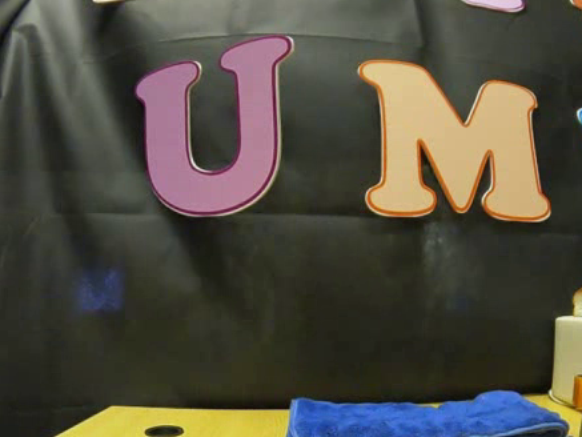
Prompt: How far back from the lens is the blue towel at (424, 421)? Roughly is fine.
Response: ~40 cm

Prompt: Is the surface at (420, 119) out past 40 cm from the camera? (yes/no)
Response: yes

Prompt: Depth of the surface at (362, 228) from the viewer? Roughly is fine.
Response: ~64 cm

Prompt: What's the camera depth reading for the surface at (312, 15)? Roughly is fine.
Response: ~74 cm

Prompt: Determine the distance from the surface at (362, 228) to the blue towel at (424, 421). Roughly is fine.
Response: ~34 cm

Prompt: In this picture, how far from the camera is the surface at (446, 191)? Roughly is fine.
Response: ~64 cm

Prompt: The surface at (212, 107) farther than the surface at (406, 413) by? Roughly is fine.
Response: ~20 cm

